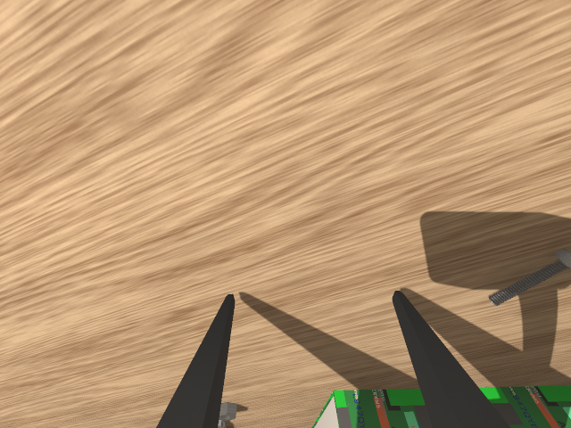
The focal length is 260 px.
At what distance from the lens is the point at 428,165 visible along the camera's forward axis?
0.265 feet

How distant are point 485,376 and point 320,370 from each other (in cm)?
13.9

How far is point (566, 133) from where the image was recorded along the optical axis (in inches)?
2.99

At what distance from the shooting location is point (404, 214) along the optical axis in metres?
0.093

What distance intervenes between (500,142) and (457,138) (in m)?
0.014

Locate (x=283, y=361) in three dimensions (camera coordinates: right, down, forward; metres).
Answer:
(-0.001, 0.098, 0.169)

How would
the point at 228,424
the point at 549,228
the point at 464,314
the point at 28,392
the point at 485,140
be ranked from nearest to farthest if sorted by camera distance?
the point at 485,140 < the point at 549,228 < the point at 464,314 < the point at 28,392 < the point at 228,424

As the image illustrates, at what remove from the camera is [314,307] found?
12.9cm

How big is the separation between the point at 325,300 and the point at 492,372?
178 millimetres

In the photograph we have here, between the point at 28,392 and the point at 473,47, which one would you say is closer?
the point at 473,47

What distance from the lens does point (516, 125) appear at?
2.90 inches

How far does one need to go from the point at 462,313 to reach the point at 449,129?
0.114m

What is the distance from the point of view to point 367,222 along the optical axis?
95 millimetres

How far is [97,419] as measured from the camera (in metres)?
0.230

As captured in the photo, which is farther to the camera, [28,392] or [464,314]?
[28,392]

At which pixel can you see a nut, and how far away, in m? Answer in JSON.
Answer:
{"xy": [228, 411], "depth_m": 0.212}

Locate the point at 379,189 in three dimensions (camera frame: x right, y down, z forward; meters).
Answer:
(0.032, -0.008, 0.086)

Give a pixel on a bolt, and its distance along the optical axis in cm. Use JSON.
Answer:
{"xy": [533, 278], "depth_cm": 11.3}

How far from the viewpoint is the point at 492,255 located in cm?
11.0
